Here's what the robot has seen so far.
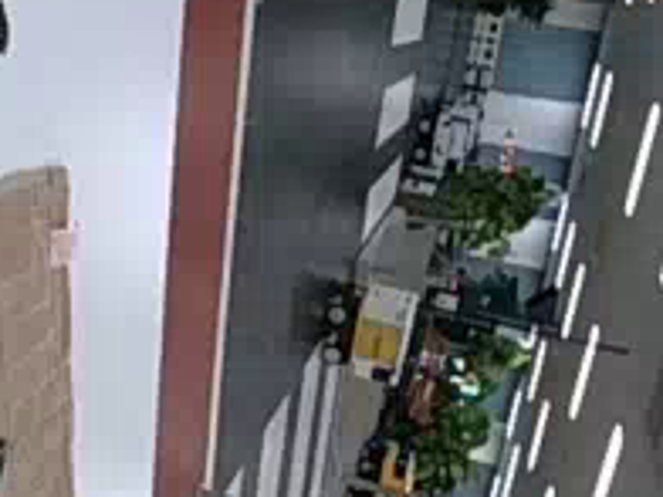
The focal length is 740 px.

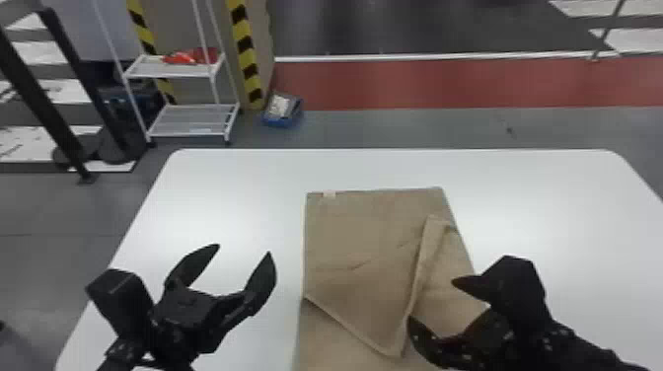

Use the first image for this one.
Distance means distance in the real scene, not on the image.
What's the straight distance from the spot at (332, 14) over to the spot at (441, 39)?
5.87 metres
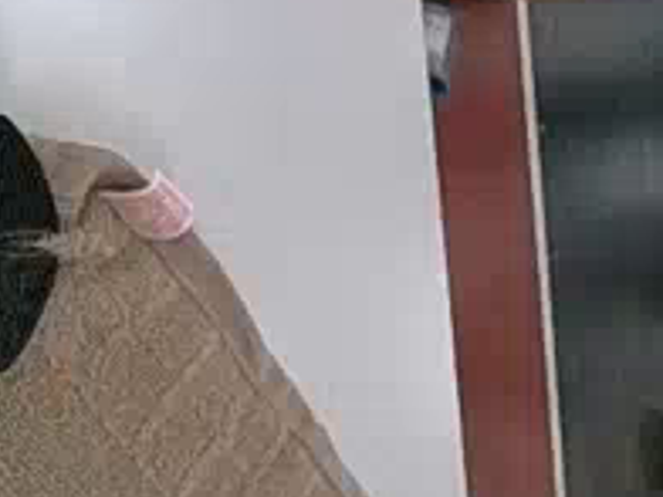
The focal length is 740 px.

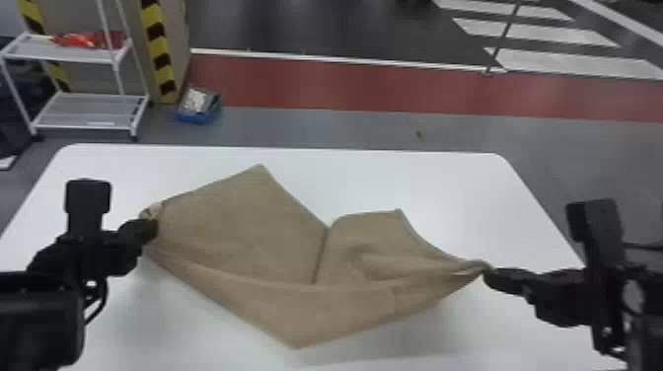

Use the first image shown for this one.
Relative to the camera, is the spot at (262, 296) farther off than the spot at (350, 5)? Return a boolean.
false
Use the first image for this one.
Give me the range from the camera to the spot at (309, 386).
5.85 metres
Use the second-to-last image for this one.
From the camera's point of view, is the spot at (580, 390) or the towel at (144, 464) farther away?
the spot at (580, 390)
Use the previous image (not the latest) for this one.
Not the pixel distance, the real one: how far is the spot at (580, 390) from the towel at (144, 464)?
3.26 metres
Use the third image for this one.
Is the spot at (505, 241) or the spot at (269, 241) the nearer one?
the spot at (269, 241)
